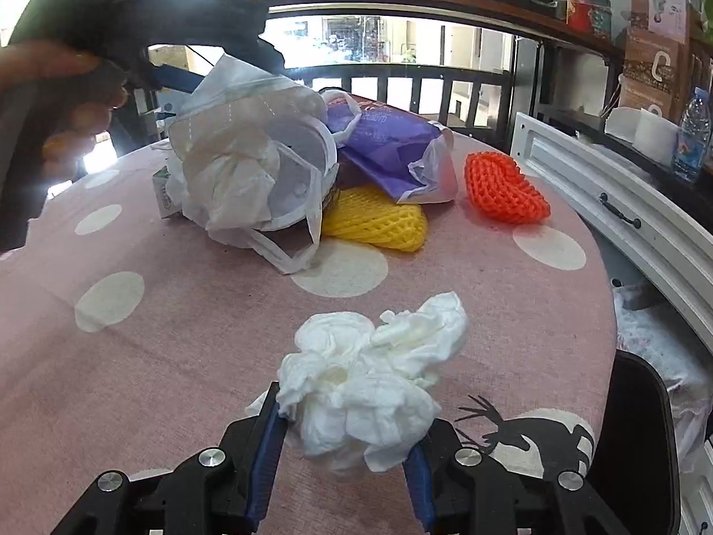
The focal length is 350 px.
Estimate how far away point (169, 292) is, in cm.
23.5
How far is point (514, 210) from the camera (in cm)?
26.5
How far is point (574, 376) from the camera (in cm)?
16.8
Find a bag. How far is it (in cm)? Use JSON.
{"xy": [238, 189], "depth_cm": 20.9}
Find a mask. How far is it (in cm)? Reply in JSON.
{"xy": [255, 103], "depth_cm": 20.0}
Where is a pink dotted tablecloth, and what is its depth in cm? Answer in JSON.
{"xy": [141, 394], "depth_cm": 17.1}
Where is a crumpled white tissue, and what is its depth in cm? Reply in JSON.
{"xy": [369, 382], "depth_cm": 9.7}
